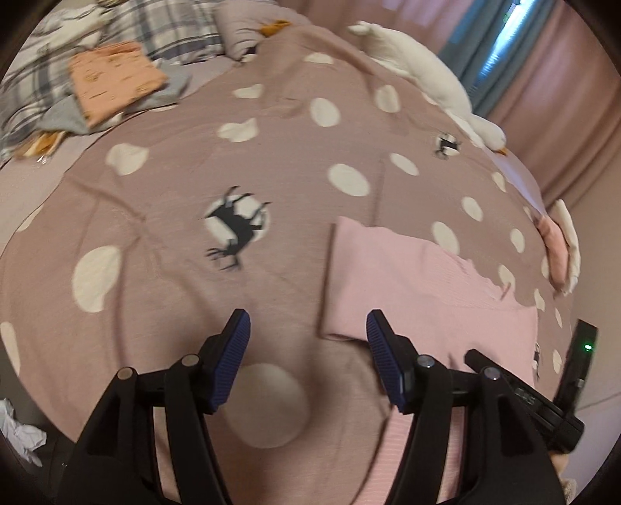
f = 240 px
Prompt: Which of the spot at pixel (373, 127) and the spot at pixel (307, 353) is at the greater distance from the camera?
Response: the spot at pixel (373, 127)

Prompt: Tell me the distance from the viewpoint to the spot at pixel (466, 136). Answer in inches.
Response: roughly 20.6 inches

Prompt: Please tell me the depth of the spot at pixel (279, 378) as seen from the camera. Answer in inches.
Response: roughly 6.7 inches

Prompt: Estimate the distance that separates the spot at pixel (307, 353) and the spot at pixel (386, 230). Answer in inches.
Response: roughly 7.4 inches

